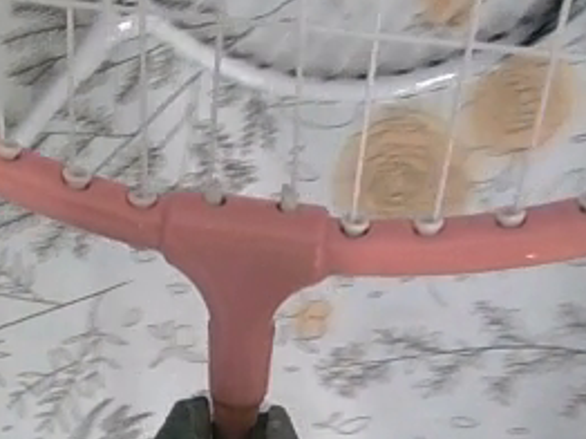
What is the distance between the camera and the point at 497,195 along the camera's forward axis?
27.4 cm

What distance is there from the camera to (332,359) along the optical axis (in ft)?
0.92

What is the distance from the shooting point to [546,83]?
268 mm

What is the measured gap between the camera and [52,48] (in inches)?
10.57

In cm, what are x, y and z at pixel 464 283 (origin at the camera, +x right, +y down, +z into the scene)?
(5.4, 2.1, 27.8)

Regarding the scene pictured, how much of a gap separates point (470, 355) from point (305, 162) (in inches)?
3.20

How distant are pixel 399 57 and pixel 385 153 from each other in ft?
0.09

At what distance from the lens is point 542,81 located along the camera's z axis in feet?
0.89

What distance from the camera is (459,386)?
28.2cm

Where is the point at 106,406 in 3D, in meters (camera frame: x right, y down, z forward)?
(-0.062, 0.062, 0.283)

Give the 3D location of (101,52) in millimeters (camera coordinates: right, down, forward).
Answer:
(-58, -50, 266)

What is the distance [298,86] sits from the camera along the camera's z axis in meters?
0.26

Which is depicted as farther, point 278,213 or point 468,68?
point 468,68

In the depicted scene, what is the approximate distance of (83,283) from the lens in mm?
278

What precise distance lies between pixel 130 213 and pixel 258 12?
15.8cm

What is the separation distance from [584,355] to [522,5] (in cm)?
10.9

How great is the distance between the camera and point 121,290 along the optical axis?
0.912 feet

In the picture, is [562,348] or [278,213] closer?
[278,213]

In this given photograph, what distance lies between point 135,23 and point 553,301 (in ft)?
0.51

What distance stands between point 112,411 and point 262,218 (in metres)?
0.18
